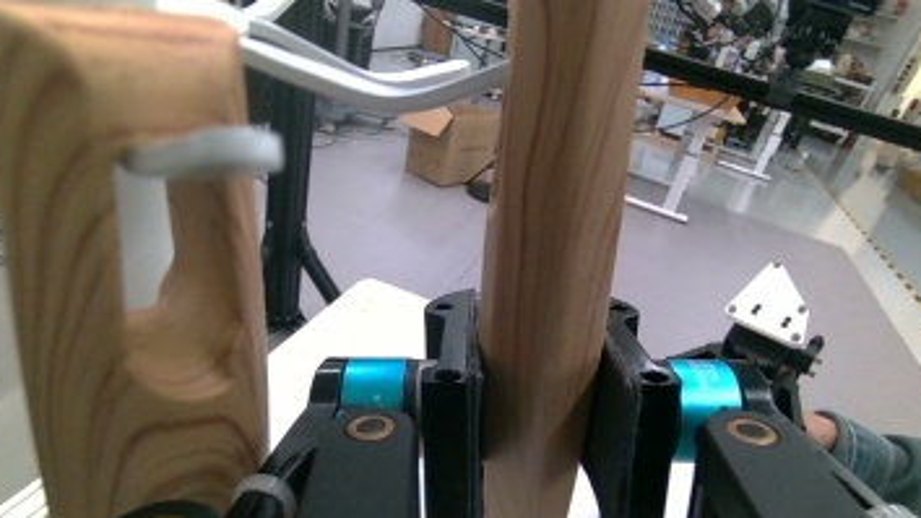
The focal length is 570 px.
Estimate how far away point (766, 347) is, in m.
0.392
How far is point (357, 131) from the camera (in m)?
3.467
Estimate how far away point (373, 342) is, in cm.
71.8
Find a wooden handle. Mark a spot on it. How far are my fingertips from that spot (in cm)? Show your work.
Where the fingertips would meet: pixel (523, 343), depth ≈ 11.2 cm
Wooden handle: pixel (576, 37), depth ≈ 6.5 cm
Forward = object depth − fingertip depth = 6.5 − 11.2 = -4.7 cm
Right of the fingertips ≈ 0.2 cm
Down from the fingertips ≈ -3.8 cm
Distance = √(forward² + right² + down²) = √((-4.7)² + 0.2² + (-3.8)²) = 6.0 cm
